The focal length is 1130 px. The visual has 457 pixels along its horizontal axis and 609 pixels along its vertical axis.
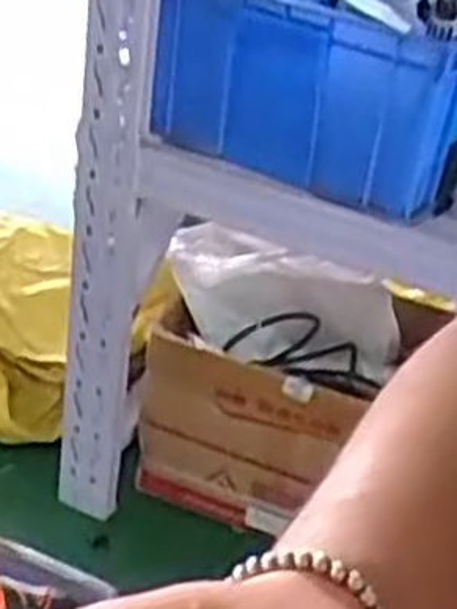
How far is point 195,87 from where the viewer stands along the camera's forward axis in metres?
1.277

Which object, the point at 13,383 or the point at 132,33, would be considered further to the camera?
the point at 13,383

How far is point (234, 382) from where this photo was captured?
1.477 m

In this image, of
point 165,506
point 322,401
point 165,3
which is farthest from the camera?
point 165,506

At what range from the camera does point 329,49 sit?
1.183 m

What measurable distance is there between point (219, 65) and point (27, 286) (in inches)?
25.26

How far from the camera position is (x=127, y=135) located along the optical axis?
1.296 meters

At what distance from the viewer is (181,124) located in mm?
1305

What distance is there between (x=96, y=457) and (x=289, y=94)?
2.019ft

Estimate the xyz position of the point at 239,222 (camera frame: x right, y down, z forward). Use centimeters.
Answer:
(1.4, -10.7, 146.2)

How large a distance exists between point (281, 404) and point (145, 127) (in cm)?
42.0

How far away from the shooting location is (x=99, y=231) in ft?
4.531

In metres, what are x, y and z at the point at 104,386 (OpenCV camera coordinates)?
(-0.169, 0.112, 1.522)

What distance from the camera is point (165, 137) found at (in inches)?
51.64

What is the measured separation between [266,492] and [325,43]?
669 mm

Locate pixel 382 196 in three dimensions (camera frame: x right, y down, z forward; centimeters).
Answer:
(16.2, -11.4, 120.7)

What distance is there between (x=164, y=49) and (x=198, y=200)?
0.244 meters

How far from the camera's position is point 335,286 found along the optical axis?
1.554 metres

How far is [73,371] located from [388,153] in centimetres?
56.1

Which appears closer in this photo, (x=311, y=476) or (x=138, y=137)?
(x=138, y=137)

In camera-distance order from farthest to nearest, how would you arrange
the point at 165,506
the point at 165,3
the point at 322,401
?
the point at 165,506, the point at 322,401, the point at 165,3

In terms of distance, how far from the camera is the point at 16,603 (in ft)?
2.384

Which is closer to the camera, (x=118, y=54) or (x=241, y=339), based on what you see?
(x=118, y=54)
